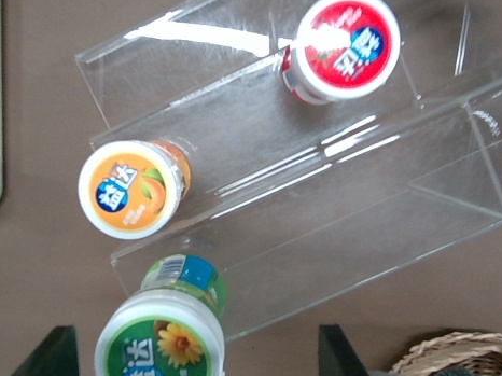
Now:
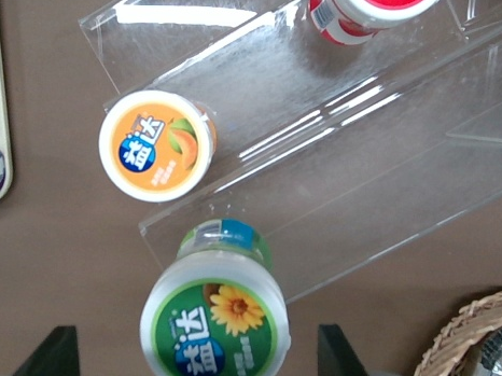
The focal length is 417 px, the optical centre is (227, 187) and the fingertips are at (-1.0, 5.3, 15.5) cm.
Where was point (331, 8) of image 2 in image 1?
[295, 76]
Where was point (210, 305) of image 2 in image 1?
[158, 339]
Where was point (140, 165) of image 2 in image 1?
[114, 206]
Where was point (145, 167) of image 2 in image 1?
[118, 208]
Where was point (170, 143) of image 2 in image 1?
[141, 189]
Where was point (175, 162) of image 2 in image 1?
[144, 206]
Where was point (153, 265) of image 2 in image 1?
[120, 290]
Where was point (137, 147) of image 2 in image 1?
[112, 190]
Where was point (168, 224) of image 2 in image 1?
[137, 256]
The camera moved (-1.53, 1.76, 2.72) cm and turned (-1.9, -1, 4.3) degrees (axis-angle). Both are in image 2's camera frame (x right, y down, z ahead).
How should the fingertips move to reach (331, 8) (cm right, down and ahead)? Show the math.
Same point in image 1: (295, 76)
Lens distortion: small
With the camera's turn undone = (295, 76) rotated by (1.9, 1, -4.3) degrees = (294, 56)
Shift in y = 56 - 8 = 48 px
Pixels from centre = 56 - 187 = -131 px
Depth = (focal length · move down - pixels from centre · move ahead) / shift = (417 · 1.76 - (-131) · 2.72) / 48 = (733.92 - (-356.32)) / 48 = 1090.24 / 48 = 22.7 cm
Right of the camera = (x - centre x) · depth / focal length = (331 - 227) · 22.7 / 417 = 5.7 cm
Down from the camera = (y - centre y) · depth / focal length = (8 - 187) · 22.7 / 417 = -9.7 cm
Offset = (right, down, depth) - fingertips = (5.7, -9.7, 22.7) - (-1.0, 5.3, 15.5) = (6.7, -15.0, 7.2) cm
If I closed now, would that point be between the fingertips? no
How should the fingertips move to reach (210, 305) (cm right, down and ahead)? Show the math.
Same point in image 1: (158, 339)
Lens distortion: small
With the camera's turn undone = (158, 339) rotated by (1.9, 1, -4.3) degrees = (177, 328)
Shift in x = 177 - 210 = -33 px
Pixels from centre = 177 - 227 = -50 px
Depth = (focal length · move right - pixels from centre · move ahead) / shift = (417 · (-1.53) - (-50) · 2.72) / (-33) = (-638.01 - (-136)) / (-33) = -502.01 / (-33) = 15.2 cm
Right of the camera = (x - centre x) · depth / focal length = (210 - 227) · 15.2 / 417 = -0.6 cm
Down from the camera = (y - centre y) · depth / focal length = (305 - 187) · 15.2 / 417 = 4.3 cm
Offset = (right, down, depth) - fingertips = (-0.6, 4.3, 15.2) - (-1.0, 5.3, 15.5) = (0.4, -1.0, -0.3) cm
If I closed now, would that point be between the fingertips? maybe
